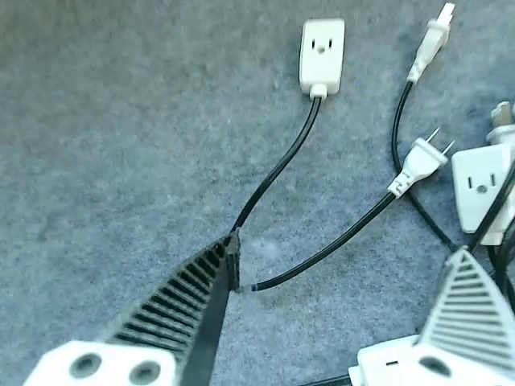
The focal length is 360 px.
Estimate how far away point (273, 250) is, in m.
0.256
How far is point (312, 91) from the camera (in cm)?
26.7
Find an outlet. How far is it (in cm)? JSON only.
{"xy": [479, 169], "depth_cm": 21.3}
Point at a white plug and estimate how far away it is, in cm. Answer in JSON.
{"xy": [320, 64], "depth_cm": 26.5}
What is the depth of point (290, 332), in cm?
23.8
